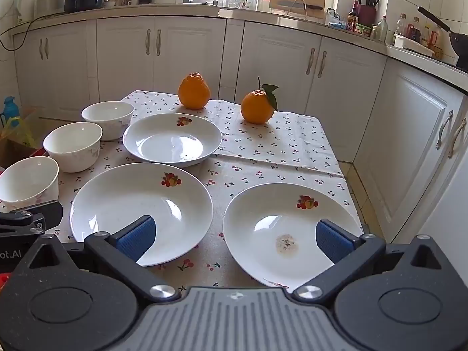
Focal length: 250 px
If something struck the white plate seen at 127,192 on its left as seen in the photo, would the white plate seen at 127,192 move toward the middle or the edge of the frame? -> the middle
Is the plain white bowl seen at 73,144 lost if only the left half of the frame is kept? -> no
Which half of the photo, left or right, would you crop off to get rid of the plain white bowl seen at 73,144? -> left
